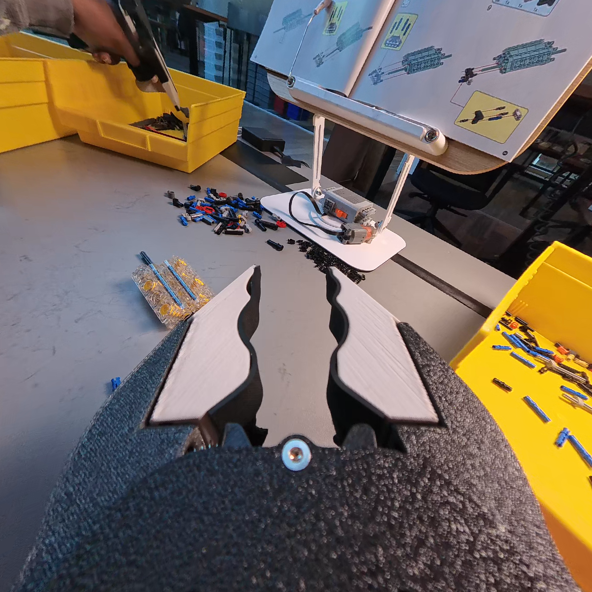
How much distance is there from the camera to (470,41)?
0.228m

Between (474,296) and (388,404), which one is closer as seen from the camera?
(388,404)

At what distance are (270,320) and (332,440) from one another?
0.116 m

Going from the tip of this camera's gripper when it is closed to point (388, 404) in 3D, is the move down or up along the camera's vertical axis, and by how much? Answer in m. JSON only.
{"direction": "down", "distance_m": 0.043}

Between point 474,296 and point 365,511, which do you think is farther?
point 474,296

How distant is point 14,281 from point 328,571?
303mm

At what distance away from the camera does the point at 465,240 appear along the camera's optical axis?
2.303 metres

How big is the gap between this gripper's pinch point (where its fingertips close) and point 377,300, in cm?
18.6

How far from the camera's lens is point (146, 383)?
7.1 cm

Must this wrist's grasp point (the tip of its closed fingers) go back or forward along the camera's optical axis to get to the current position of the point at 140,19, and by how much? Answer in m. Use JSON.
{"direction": "forward", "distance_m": 0.220}

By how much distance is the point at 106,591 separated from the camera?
0.036 m

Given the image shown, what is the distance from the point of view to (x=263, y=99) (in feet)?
15.178

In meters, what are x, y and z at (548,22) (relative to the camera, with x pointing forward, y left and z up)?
(0.205, -0.208, 0.226)

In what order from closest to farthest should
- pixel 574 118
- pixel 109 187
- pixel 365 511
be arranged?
pixel 365 511
pixel 109 187
pixel 574 118

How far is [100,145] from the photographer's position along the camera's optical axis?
1.364 feet

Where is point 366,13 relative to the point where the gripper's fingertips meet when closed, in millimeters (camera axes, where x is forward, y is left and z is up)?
(109, -75, 283)

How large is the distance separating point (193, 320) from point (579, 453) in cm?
32.3

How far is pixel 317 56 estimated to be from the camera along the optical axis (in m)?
0.301

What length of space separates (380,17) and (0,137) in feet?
1.636

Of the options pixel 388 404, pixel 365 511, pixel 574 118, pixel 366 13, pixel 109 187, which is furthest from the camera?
pixel 574 118

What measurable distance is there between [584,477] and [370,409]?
26.8cm

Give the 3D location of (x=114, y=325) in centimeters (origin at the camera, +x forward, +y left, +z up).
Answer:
(20.4, 14.9, -2.4)

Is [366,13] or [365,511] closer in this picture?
[365,511]

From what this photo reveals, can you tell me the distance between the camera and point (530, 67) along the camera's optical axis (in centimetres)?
21.3

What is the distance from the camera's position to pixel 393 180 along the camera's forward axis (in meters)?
3.016

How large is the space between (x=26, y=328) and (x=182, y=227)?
0.607 feet

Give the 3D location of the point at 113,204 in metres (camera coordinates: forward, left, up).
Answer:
(0.321, 0.236, 0.118)
